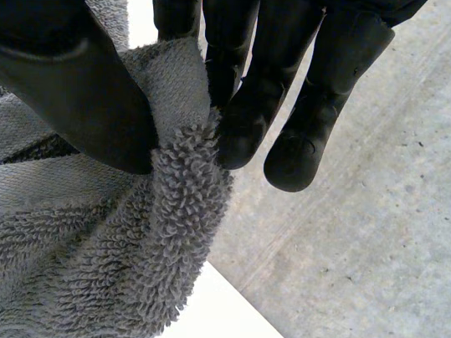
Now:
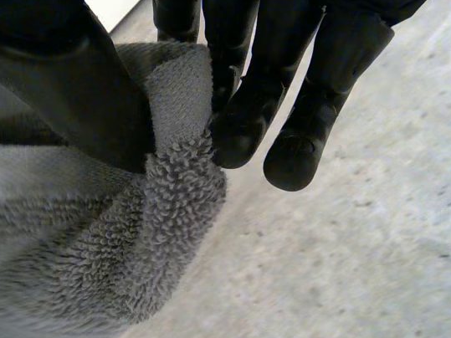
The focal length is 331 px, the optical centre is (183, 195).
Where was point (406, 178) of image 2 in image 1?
out of view
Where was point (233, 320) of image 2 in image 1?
[393, 228]
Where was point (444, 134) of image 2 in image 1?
out of view
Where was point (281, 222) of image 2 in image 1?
[447, 130]
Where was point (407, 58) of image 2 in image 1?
out of view
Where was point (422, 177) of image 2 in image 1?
out of view
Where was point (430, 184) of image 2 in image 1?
out of view
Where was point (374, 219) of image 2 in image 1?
out of view
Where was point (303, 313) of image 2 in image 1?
out of view
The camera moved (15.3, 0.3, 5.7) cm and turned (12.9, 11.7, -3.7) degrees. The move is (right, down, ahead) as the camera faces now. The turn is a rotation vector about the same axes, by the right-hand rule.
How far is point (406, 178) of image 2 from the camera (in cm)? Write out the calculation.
Same point in image 1: out of view, so can't triangulate
Depth ≈ 54.1 cm
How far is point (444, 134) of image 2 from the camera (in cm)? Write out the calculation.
Same point in image 1: out of view, so can't triangulate
Depth ≈ 54.9 cm
